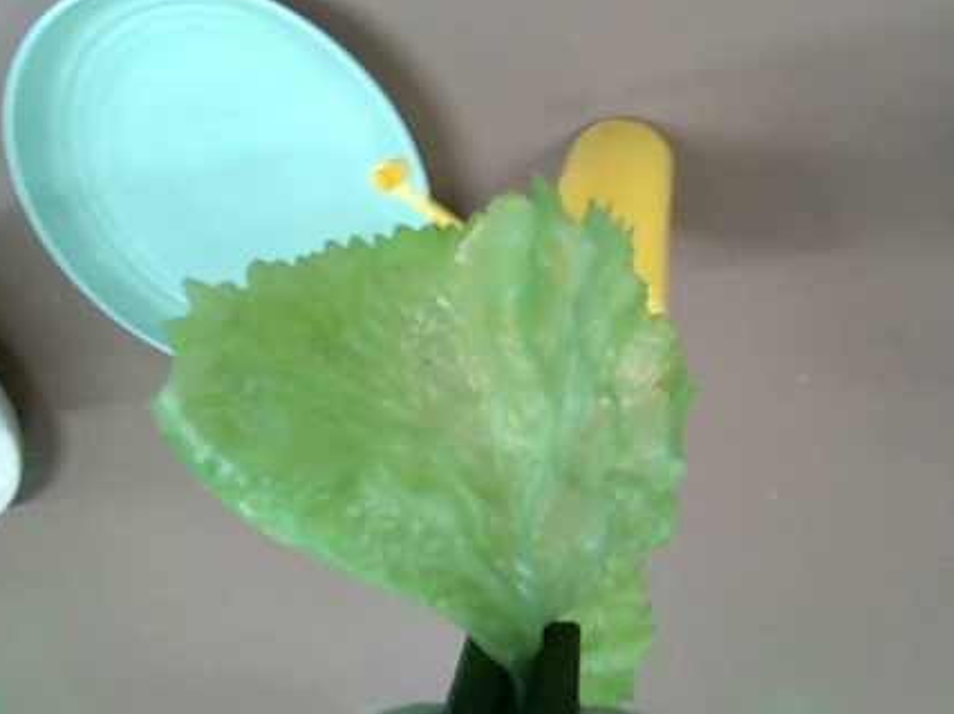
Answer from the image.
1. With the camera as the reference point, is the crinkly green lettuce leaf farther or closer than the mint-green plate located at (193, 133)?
closer
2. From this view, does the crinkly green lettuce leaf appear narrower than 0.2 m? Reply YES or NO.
YES
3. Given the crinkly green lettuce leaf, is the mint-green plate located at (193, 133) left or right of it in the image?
left
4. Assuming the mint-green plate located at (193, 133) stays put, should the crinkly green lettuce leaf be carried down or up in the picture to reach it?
up
